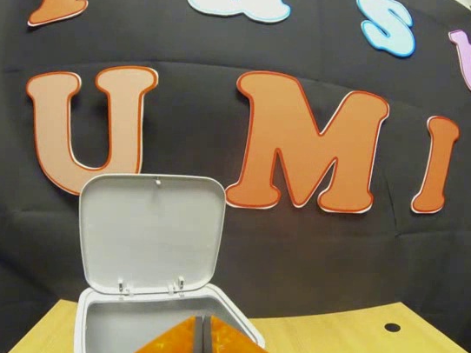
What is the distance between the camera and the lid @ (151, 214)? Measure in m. 0.386 meters.
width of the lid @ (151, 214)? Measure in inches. 8.3 inches.
